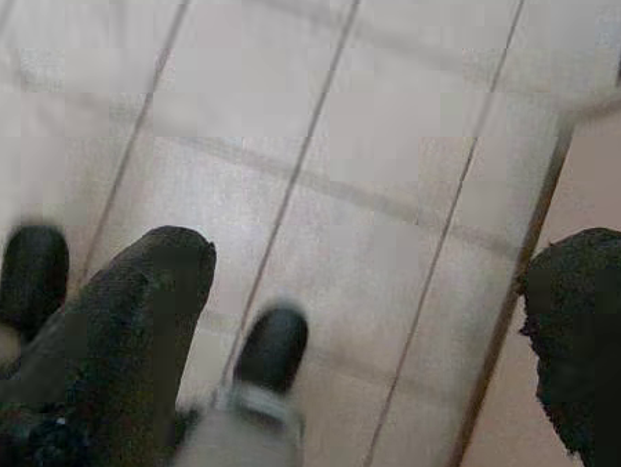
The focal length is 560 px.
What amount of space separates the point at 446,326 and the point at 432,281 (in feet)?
0.18

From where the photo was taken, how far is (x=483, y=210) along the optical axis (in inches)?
25.66

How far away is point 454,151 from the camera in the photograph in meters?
0.65

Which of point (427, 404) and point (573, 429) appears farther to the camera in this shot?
point (427, 404)

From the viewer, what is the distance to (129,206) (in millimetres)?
649

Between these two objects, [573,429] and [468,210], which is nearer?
[573,429]

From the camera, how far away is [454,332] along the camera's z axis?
2.152 ft

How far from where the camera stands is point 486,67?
645mm

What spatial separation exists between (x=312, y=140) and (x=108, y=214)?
0.25 metres

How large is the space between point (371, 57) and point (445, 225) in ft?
0.71

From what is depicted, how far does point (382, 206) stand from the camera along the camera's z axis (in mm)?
652

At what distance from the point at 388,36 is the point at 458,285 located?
0.994 ft

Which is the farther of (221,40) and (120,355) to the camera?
(221,40)

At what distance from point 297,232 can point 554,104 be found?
0.34 metres

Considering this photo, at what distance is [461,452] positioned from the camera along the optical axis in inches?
25.49

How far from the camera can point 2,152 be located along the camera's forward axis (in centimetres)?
65.1

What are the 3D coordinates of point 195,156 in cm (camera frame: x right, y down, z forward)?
(-13.3, -8.9, 65.0)

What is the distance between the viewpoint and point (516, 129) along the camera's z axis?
25.45 inches

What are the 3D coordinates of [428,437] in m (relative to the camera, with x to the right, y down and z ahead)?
(0.137, 0.235, 0.660)

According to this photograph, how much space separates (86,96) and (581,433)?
66.6 centimetres

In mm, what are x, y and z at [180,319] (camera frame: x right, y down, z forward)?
(-20, 13, 87)
